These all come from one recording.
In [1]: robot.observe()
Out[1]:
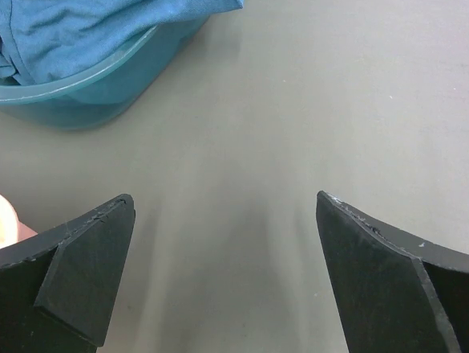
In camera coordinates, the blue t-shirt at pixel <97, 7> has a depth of 17.3 centimetres.
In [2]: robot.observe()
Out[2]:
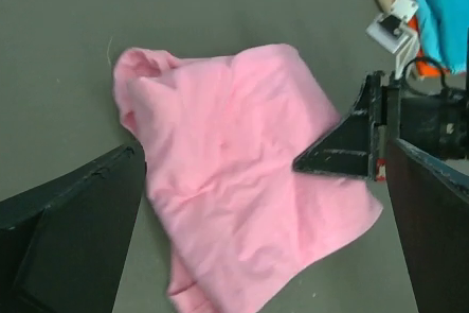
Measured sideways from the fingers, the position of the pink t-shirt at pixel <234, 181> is 2.6 centimetres left.
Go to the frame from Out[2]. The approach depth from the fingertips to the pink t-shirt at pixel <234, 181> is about 10.7 centimetres.
